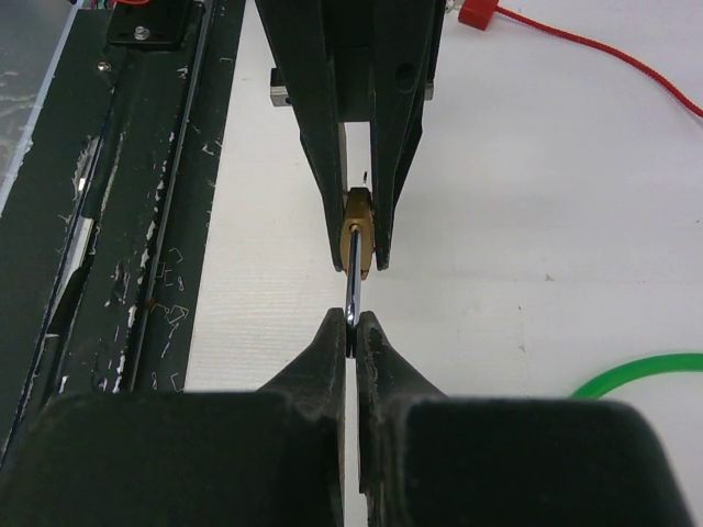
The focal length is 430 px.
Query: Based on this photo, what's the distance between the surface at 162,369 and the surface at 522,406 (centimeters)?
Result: 32.6
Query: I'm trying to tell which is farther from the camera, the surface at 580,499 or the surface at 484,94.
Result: surface at 484,94
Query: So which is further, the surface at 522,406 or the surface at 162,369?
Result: surface at 162,369
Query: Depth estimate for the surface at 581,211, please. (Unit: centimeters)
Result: 35.4
